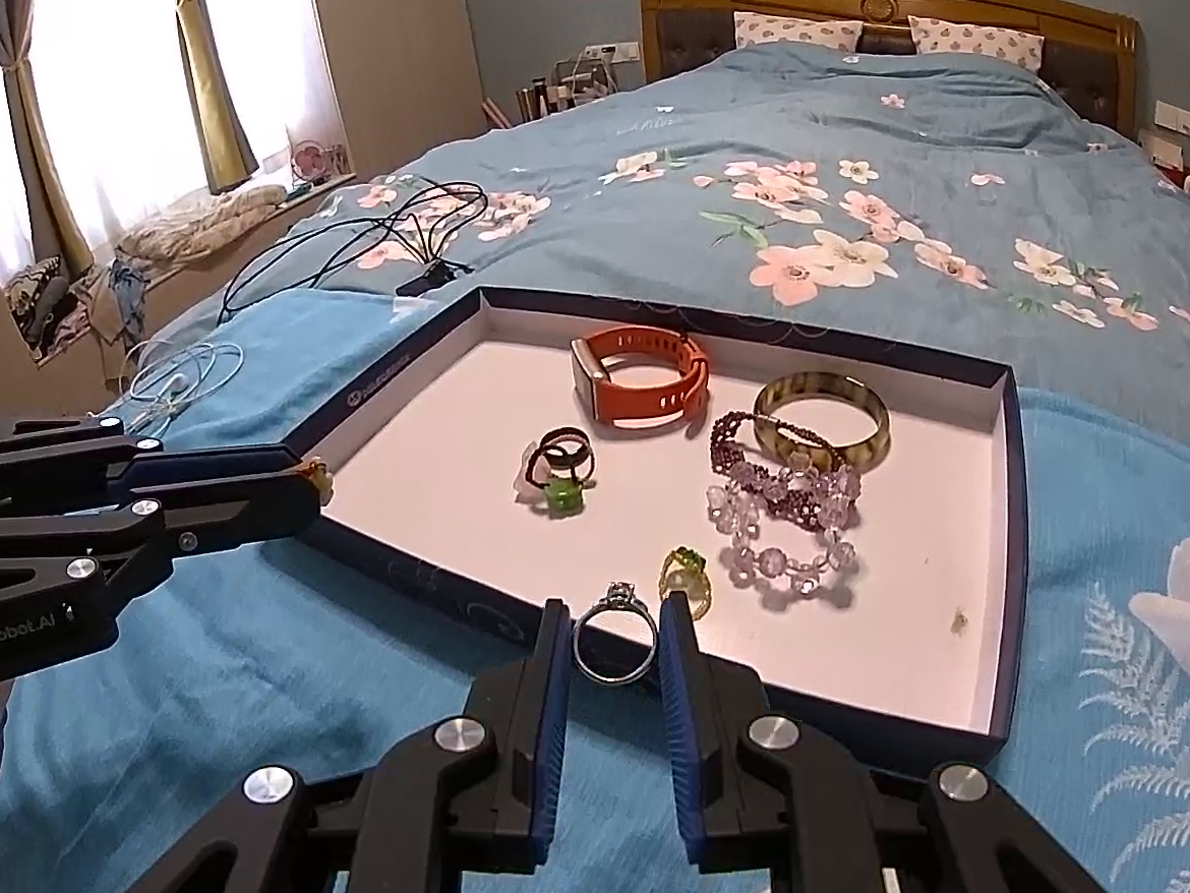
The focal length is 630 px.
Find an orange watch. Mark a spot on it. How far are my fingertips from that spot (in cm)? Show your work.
Where the fingertips would meet: at (616, 637), depth ≈ 12.9 cm
Orange watch: at (609, 400), depth ≈ 27.7 cm
Forward = object depth − fingertip depth = 27.7 − 12.9 = 14.8 cm
Right of the fingertips ≈ -0.2 cm
Down from the fingertips ≈ -6.5 cm
Distance = √(forward² + right² + down²) = √(14.8² + (-0.2)² + (-6.5)²) = 16.2 cm
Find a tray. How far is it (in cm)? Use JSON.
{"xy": [903, 657], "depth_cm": 17.8}
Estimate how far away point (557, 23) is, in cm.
218.2
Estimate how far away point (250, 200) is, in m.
1.870
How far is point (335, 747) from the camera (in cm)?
17.7
